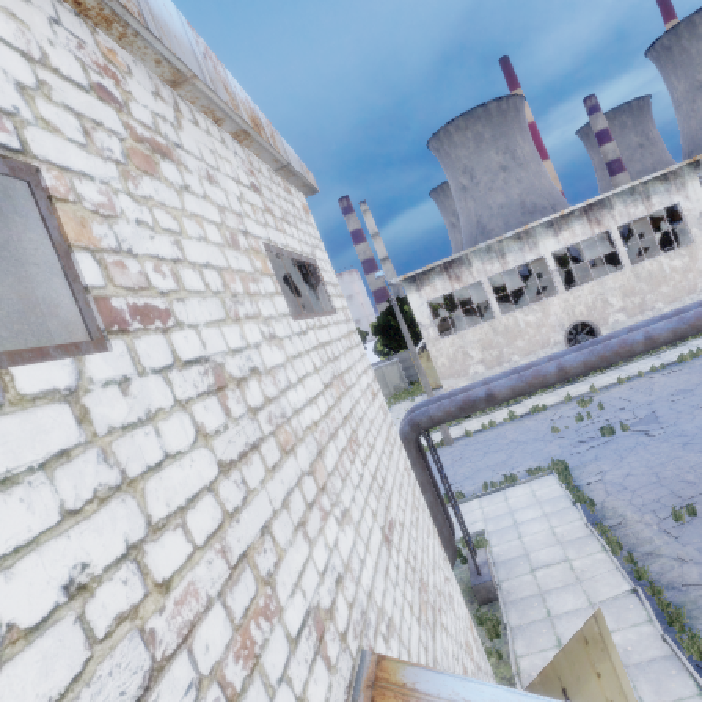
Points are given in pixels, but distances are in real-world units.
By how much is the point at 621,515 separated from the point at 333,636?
13806mm

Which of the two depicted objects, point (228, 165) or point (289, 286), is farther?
point (289, 286)

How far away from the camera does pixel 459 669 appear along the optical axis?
25.6 ft

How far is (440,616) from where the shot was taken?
26.0 feet

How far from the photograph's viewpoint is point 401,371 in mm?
52195

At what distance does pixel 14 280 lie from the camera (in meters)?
8.47

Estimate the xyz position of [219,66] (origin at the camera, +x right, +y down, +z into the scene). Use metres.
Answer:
(-1.60, -3.47, 6.05)

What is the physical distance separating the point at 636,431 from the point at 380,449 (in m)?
16.2

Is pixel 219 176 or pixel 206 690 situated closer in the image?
pixel 206 690

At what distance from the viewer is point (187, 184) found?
4.56m

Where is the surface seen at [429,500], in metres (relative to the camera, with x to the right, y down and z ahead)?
(2.11, 3.95, 13.48)

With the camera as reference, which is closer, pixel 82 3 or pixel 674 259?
pixel 82 3

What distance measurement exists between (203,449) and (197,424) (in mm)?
165

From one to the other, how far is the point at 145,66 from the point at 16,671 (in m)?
4.76

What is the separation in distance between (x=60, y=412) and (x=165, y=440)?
721mm

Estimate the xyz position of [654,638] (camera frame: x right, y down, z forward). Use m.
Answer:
(6.15, 5.80, 10.21)

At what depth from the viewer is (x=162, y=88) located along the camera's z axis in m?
4.83

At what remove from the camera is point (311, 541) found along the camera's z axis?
4.30 m

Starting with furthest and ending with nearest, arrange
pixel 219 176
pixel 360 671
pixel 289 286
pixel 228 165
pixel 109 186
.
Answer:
pixel 289 286 → pixel 228 165 → pixel 219 176 → pixel 360 671 → pixel 109 186

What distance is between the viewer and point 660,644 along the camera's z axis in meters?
10.0

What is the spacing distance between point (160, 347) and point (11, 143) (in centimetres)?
131

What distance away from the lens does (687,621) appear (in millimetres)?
10254

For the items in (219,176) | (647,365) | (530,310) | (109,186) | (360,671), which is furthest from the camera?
(530,310)
